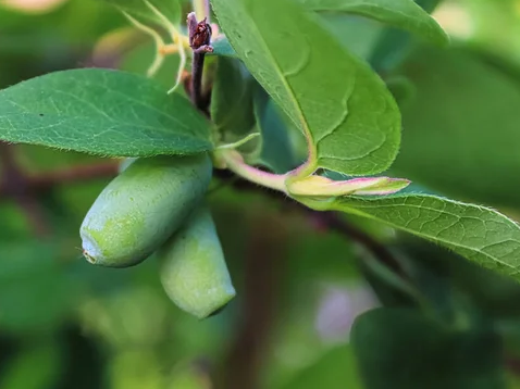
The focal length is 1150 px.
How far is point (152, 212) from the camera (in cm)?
13.7
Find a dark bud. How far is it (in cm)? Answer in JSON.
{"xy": [199, 34], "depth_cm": 14.0}
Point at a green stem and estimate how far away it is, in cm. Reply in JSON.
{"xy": [251, 172], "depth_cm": 14.9}
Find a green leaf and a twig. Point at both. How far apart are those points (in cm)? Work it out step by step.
Green leaf: at (89, 116), depth ≈ 14.2 cm
Twig: at (198, 57), depth ≈ 14.2 cm
Offset across the image ≈ 1.5 cm
Depth offset = 14.2 − 14.2 = 0.0 cm
Straight-line distance = √(offset across the image² + depth offset²) = √(1.5² + 0.0²) = 1.5 cm
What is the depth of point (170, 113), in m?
0.149
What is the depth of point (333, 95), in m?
0.127
